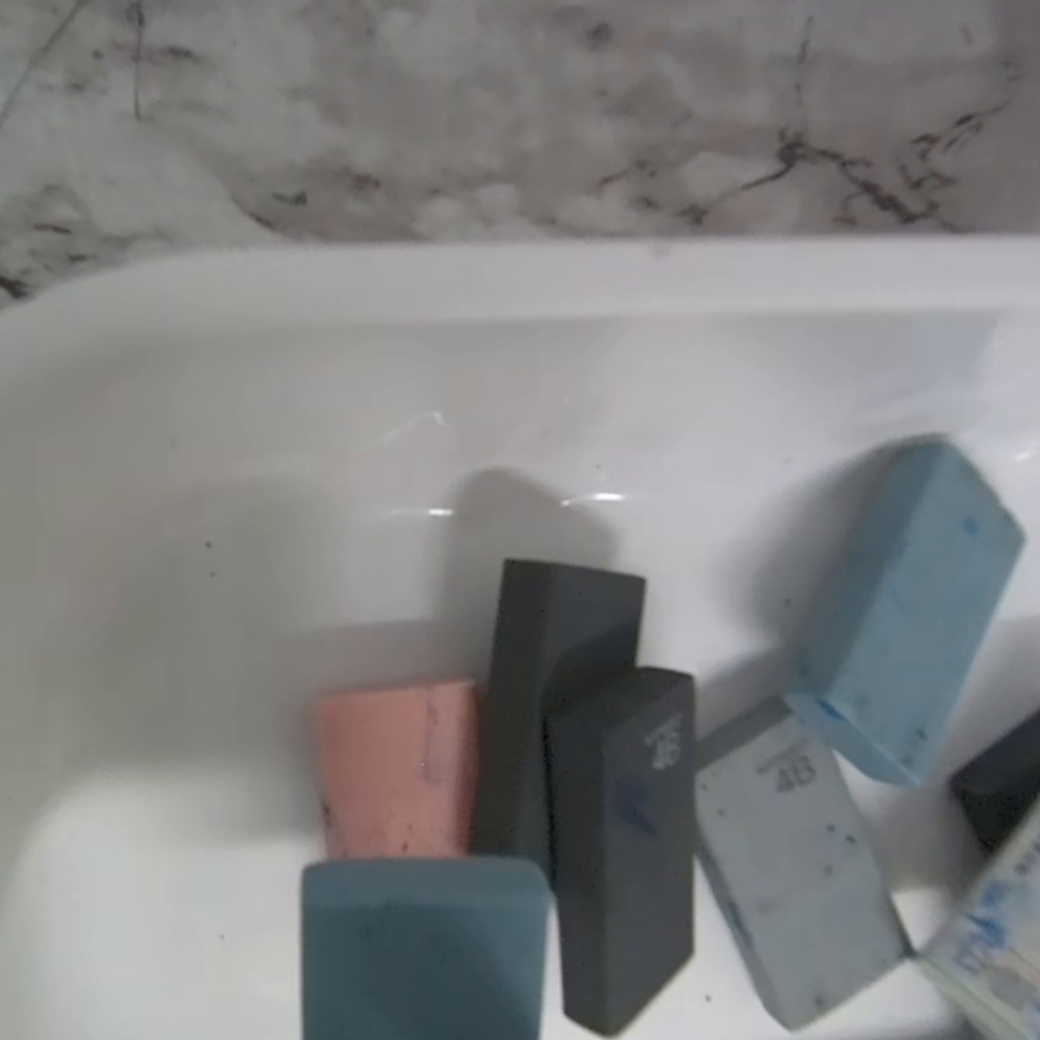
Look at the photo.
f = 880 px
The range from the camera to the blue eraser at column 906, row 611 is 0.13 metres.
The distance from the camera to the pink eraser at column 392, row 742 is 0.12 metres.
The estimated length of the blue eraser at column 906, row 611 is 0.05 metres.
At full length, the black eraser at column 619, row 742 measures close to 0.05 metres.
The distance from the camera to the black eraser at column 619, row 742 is 0.12 metres.
